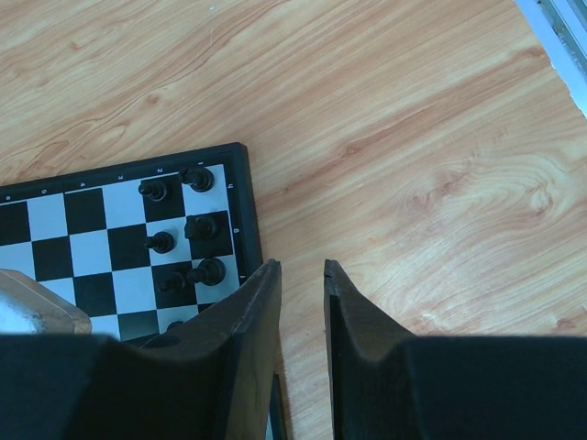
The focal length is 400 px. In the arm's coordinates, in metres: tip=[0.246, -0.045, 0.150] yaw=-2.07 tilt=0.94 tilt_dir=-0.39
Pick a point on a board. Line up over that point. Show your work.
Board: at (65, 225)
Where the gripper would land: (336, 257)
Offset right in the picture ~ -0.204 m
Offset up in the picture ~ 0.022 m
Picture right, in the arm's axes = (cos(yaw), sin(yaw)) = (cos(-2.07), sin(-2.07)) = (-0.479, -0.878)
Picture up, in the arm's axes = (-sin(yaw), cos(yaw)) = (0.878, -0.479)
Move = offset right * picture right + offset up * picture up = -0.204 * (-0.479, -0.878) + 0.022 * (0.878, -0.479) = (0.117, 0.169) m
New position = tip + move = (0.246, -0.045) + (0.117, 0.169) = (0.363, 0.124) m
Length of the move = sqrt(0.117**2 + 0.169**2) = 0.206 m
Lined up before moving (within 0.02 m)? 0.206 >= 0.02, so no
